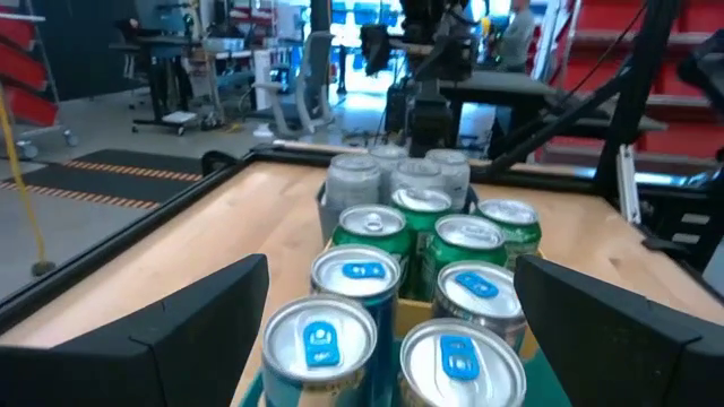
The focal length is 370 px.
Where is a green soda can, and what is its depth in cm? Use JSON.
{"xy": [373, 224], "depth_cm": 30.5}
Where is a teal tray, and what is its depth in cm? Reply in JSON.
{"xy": [539, 371], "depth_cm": 26.6}
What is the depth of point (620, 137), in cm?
70.8
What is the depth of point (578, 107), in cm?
71.7
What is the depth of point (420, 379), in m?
0.153
